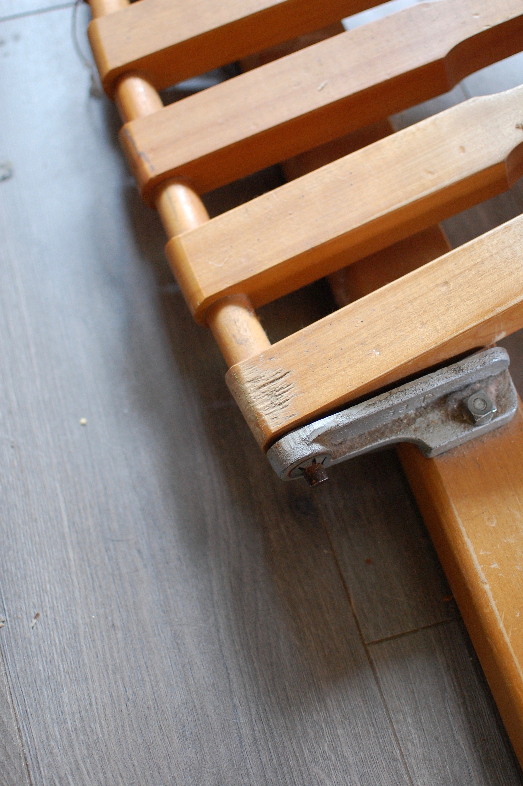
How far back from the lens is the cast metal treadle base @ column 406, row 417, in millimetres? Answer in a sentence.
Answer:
The depth is 325 millimeters.
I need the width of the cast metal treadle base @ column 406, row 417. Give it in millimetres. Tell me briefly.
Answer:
Just about 31 millimeters.
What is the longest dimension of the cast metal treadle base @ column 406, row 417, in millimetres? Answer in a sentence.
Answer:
It comes to about 110 millimeters.
